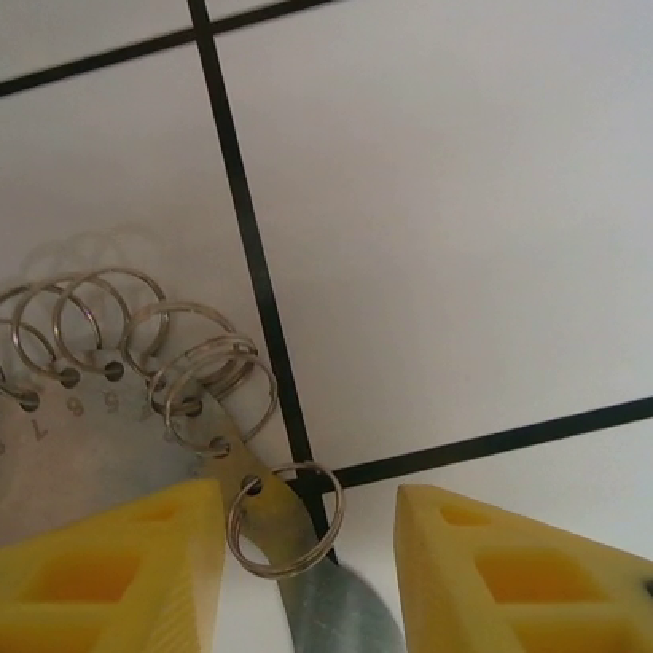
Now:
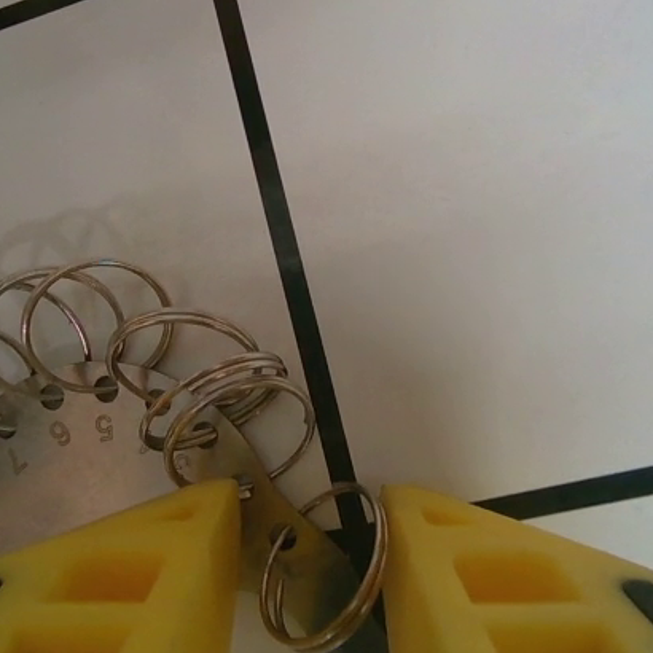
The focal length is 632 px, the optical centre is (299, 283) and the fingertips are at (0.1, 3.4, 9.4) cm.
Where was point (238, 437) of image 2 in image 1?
[218, 408]
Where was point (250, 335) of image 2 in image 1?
[228, 319]
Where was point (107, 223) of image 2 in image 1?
[115, 242]
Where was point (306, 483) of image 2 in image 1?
[270, 440]
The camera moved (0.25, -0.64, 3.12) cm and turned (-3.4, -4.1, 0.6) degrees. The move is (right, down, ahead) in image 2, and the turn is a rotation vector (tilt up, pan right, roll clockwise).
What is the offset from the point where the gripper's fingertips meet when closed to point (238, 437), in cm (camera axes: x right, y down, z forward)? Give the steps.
Same point in image 1: (218, 408)
Lens distortion: small
With the camera's turn undone = (218, 408) rotated by (3.4, 4.1, -0.6) degrees = (265, 369)
Shift in y = 369 - 437 = -68 px
Pixels from centre = 369 - 283 = 86 px
Depth = (focal length * move down - pixels from centre * move ahead) / shift = (632 * (-0.64) - 86 * 3.12) / (-68) = (-404.48 - 268.32) / (-68) = -672.8 / (-68) = 9.9 cm
Right of the camera = (x - centre x) * depth / focal length = (238 - 299) * 9.9 / 632 = -1.0 cm
Down from the camera = (y - centre y) * depth / focal length = (437 - 283) * 9.9 / 632 = 2.4 cm
From the fingertips = (right, down, depth) - fingertips = (-1.0, 2.4, 9.9) - (0.1, 3.4, 9.4) = (-1.1, -1.0, 0.5) cm
Between the fingers? maybe
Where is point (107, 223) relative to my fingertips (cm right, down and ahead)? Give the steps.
Same point in image 1: (115, 242)
Lens distortion: small
With the camera's turn undone = (115, 242) rotated by (3.4, 4.1, -0.6) degrees = (162, 207)
Shift in x = 162 - 107 = 55 px
Pixels from centre = 162 - 299 = -137 px
Depth = (focal length * move right - pixels from centre * move ahead) / shift = (632 * 0.25 - (-137) * 3.12) / 55 = (158 - (-427.44)) / 55 = 585.44 / 55 = 10.6 cm
Right of the camera = (x - centre x) * depth / focal length = (107 - 299) * 10.6 / 632 = -3.2 cm
Down from the camera = (y - centre y) * depth / focal length = (223 - 283) * 10.6 / 632 = -1.0 cm
From the fingertips = (right, down, depth) - fingertips = (-3.2, -1.0, 10.6) - (0.1, 3.4, 9.4) = (-3.3, -4.4, 1.2) cm
Between the fingers? no
